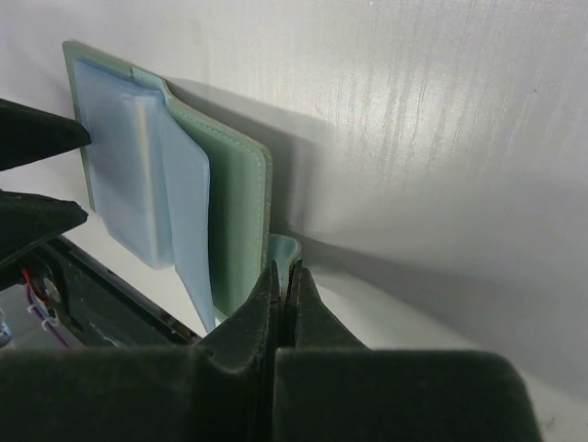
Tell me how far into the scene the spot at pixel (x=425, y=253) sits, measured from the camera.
approximately 12.9 cm
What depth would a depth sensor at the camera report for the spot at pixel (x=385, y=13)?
approximately 10.7 cm
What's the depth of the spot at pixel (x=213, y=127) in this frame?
approximately 14.6 cm
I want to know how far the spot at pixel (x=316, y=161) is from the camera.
approximately 14.2 cm
